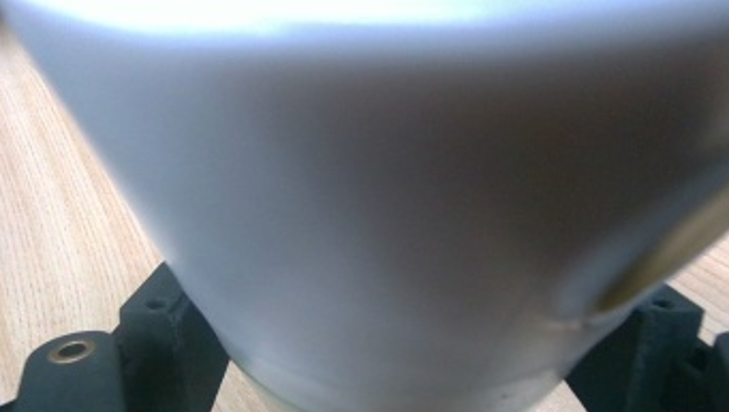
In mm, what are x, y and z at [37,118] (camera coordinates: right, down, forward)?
(-151, -41, 208)

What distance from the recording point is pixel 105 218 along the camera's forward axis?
0.170m

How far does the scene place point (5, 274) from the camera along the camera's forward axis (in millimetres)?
156

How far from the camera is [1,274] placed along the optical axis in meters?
0.156

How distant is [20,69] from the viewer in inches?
9.27

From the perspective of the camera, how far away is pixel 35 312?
147mm

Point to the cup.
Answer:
(396, 180)

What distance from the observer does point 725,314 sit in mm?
136

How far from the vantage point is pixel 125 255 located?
0.526 ft

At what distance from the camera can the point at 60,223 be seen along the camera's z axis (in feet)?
0.557
